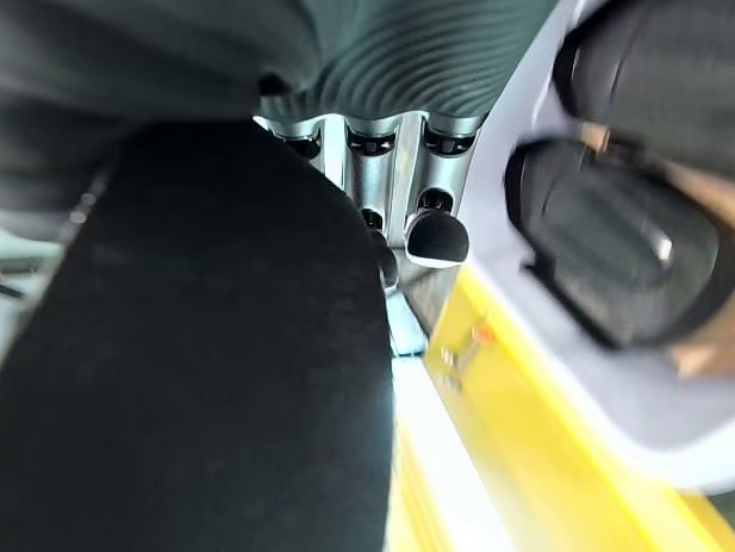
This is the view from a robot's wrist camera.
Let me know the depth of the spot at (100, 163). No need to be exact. Seen from the camera, the spot at (100, 163) lies at a depth of 5 centimeters.
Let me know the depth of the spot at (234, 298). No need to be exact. Seen from the camera, the spot at (234, 298) lies at a depth of 5 centimeters.
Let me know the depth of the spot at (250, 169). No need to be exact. Seen from the camera, the spot at (250, 169) lies at a depth of 6 centimeters.
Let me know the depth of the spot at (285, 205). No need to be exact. Seen from the camera, the spot at (285, 205) lies at a depth of 6 centimeters.
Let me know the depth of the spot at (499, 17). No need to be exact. Seen from the camera, the spot at (499, 17) lies at a depth of 7 centimeters.
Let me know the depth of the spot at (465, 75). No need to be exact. Seen from the camera, the spot at (465, 75) lies at a depth of 8 centimeters.
